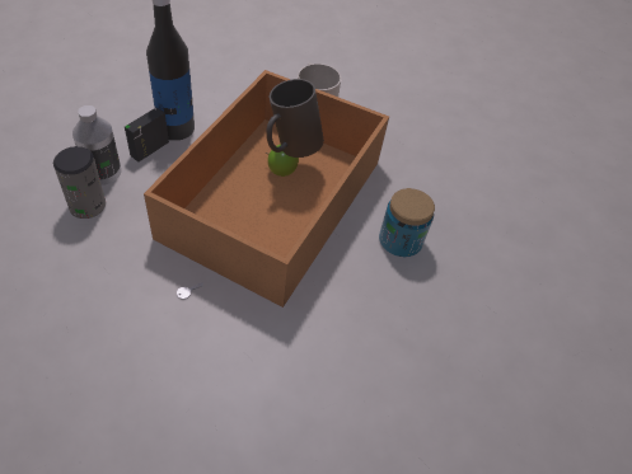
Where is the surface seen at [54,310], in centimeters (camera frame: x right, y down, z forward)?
(-41.3, 11.6, 88.5)

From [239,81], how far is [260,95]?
6.86 inches

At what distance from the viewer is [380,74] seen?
52.35 inches

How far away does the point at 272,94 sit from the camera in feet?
3.257

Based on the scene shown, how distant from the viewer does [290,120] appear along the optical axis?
0.974 metres

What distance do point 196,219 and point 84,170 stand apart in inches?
8.51

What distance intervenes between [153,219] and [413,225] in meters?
0.423

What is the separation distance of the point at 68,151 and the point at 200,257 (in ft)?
0.933

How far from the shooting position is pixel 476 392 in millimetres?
882

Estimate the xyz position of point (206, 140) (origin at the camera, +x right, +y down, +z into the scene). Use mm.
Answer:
(-192, -170, 996)

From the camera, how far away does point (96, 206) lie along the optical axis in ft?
3.236

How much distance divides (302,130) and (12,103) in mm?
653

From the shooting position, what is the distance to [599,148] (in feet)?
4.053

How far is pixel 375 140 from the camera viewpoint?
40.78 inches

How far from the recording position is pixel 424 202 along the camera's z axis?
962 mm

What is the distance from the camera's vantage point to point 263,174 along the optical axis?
110.2cm

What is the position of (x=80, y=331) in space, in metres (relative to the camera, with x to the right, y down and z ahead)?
(-0.362, 0.145, 0.870)
